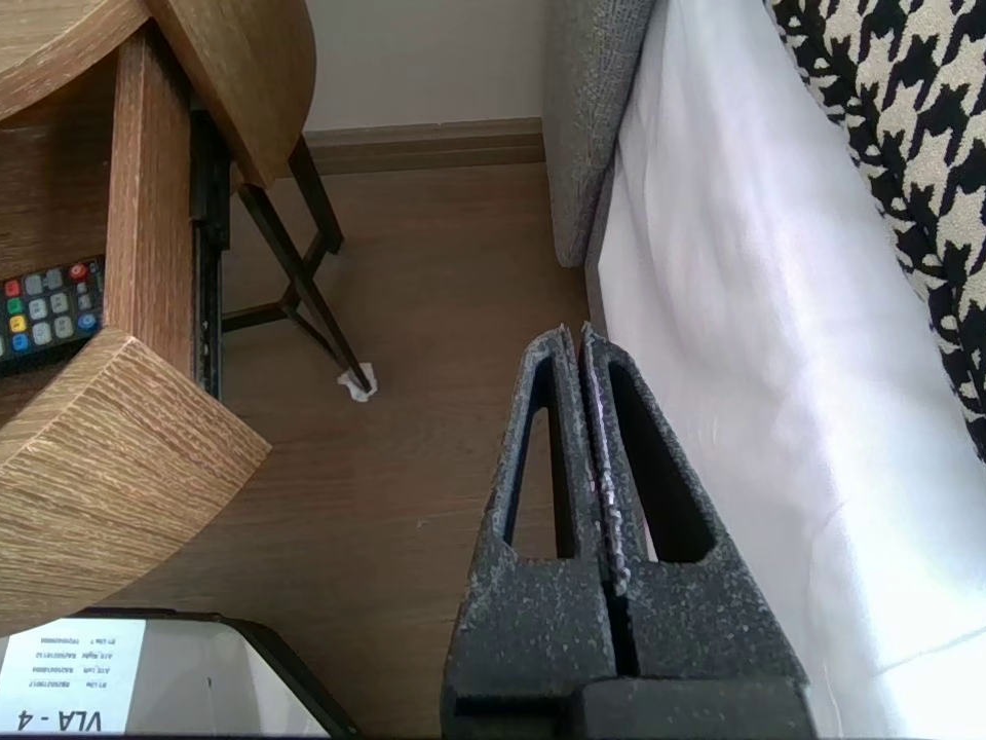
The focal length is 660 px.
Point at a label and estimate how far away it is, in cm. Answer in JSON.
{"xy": [65, 690], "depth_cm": 48.6}
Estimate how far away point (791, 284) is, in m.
0.27
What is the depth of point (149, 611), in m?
0.52
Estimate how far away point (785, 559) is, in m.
0.27
